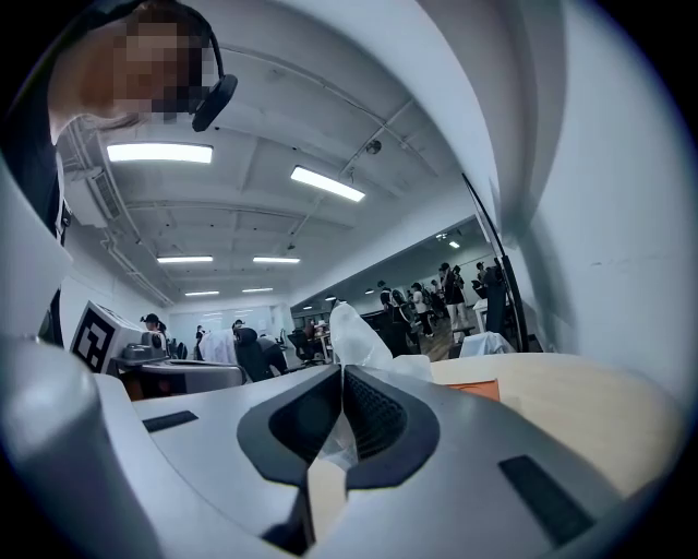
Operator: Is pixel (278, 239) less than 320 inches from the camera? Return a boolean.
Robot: true
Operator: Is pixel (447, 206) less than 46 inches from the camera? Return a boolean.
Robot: false
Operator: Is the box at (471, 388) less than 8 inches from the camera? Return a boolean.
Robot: false
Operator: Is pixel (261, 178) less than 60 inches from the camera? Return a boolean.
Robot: false
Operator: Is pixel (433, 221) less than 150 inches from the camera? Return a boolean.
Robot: true
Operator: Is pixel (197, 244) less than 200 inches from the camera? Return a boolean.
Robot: true
